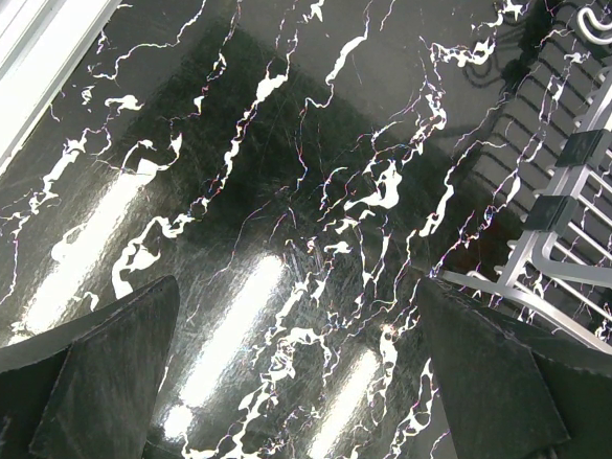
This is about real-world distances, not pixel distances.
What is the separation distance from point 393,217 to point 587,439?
0.29 m

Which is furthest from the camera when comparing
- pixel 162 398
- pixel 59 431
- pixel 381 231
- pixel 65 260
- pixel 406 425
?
pixel 406 425

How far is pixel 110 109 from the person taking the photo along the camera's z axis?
27.7cm

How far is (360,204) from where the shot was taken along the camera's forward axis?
335mm

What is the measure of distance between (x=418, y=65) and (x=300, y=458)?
1.130ft

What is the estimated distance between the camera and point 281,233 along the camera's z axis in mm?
319

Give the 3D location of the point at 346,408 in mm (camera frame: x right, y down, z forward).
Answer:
(35, 154, 348)

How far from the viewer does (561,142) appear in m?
0.39

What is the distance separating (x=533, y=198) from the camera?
38.4 cm

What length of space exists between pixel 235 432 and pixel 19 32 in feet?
1.07

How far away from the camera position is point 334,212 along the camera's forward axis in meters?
0.33

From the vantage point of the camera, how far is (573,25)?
0.38 metres

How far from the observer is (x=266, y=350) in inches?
12.73

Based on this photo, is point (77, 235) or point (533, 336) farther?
point (77, 235)

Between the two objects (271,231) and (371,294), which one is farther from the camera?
(371,294)

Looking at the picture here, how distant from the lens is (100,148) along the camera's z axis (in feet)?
0.91

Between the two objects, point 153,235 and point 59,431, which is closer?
point 59,431

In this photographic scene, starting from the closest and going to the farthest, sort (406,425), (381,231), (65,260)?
(65,260), (381,231), (406,425)

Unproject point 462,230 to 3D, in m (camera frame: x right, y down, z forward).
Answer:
(0.141, 0.001, 0.365)

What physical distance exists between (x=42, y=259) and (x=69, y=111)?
102 millimetres

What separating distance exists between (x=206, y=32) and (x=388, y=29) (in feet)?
0.47

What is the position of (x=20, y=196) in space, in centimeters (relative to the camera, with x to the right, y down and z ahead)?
(-18.9, -2.2, 26.7)

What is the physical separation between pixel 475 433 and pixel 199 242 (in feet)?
0.79
